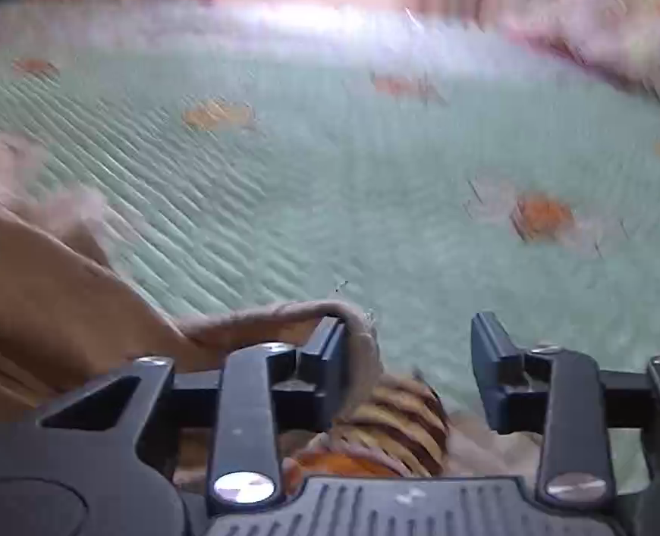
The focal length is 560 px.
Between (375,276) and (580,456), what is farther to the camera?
(375,276)

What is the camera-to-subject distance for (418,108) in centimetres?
68.1

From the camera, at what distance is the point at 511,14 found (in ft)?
7.188

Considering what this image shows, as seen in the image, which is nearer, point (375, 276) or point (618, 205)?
point (375, 276)

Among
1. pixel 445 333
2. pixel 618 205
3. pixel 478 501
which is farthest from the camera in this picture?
pixel 618 205

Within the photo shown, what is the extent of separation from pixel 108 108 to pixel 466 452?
1.790ft

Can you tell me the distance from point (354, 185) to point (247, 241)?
12.8 cm

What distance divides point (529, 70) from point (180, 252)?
0.888 meters

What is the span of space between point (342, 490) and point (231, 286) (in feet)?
0.899

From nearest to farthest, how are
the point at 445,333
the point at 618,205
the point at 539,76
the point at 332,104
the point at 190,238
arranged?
the point at 445,333
the point at 190,238
the point at 618,205
the point at 332,104
the point at 539,76

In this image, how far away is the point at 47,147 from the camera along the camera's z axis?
48.8cm

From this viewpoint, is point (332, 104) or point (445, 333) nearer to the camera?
point (445, 333)

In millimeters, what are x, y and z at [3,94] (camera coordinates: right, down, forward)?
(-439, -206, 633)

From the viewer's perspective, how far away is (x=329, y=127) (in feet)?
1.928

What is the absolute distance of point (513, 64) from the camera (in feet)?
3.472

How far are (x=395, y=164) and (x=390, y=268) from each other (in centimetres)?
18.3

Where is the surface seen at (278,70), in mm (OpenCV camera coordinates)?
(-80, -287, 800)

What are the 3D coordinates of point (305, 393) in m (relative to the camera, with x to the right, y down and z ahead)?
(-0.004, 0.021, 0.094)

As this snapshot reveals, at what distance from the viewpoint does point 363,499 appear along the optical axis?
0.060 metres

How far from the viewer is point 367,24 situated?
1355mm

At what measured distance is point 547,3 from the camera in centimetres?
143.2

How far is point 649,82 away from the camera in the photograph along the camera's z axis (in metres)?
0.892

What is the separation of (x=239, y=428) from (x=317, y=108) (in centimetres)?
61.3
